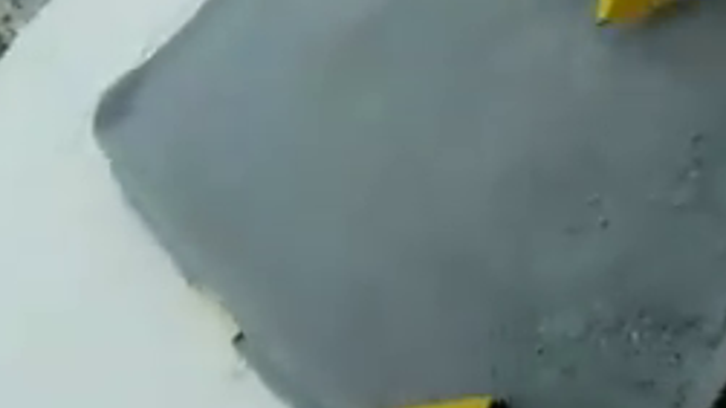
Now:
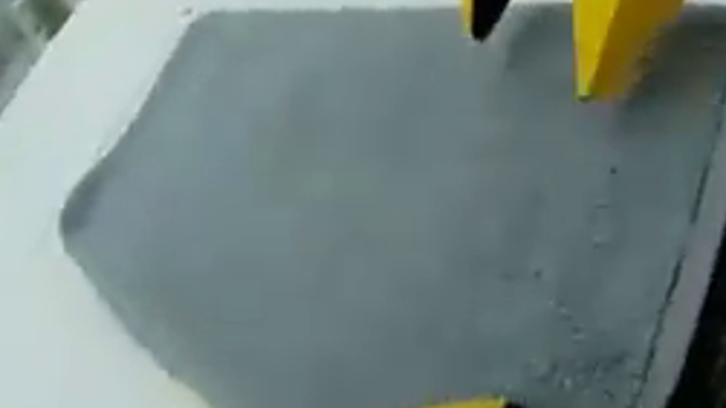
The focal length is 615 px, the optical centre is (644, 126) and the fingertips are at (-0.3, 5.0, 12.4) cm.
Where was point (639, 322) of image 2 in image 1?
[715, 286]
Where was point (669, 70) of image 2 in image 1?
out of view
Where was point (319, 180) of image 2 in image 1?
[369, 109]
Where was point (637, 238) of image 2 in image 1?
[718, 202]
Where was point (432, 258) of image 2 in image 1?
[480, 202]
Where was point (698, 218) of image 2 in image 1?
out of view
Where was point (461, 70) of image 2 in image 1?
[526, 17]
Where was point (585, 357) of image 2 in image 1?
[655, 315]
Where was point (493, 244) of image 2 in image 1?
[548, 195]
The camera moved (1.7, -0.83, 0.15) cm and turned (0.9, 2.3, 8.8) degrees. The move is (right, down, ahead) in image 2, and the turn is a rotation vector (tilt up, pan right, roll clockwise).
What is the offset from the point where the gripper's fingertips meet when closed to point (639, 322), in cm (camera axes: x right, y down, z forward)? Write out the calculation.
Same point in image 1: (715, 286)
Lens distortion: small
Without the rotation = (715, 286) rotated by (-0.9, -2.3, -8.8) degrees = (715, 285)
Shift in x = 715 - 639 = 76 px
Pixels from centre = 715 - 644 = 71 px
Depth = (focal length * move right - pixels from centre * move ahead) / shift = (615 * 1.7 - 71 * 0.15) / 76 = (1045.5 - 10.65) / 76 = 1034.85 / 76 = 13.6 cm
Right of the camera = (x - centre x) * depth / focal length = (639 - 644) * 13.6 / 615 = -0.1 cm
Down from the camera = (y - centre y) * depth / focal length = (322 - 126) * 13.6 / 615 = 4.3 cm
From the fingertips = (right, down, depth) - fingertips = (-0.1, 4.3, 13.6) - (-0.3, 5.0, 12.4) = (0.2, -0.7, 1.2) cm
Between the fingers? maybe
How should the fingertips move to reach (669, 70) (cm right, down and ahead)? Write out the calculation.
Same point in image 1: out of view, so can't triangulate
Depth ≈ 18.7 cm
Right of the camera = (x - centre x) * depth / focal length = (669 - 644) * 18.7 / 615 = 0.8 cm
Down from the camera = (y - centre y) * depth / focal length = (70 - 126) * 18.7 / 615 = -1.7 cm
From the fingertips = (right, down, depth) - fingertips = (0.8, -1.7, 18.7) - (-0.3, 5.0, 12.4) = (1.1, -6.7, 6.3) cm
Between the fingers? no
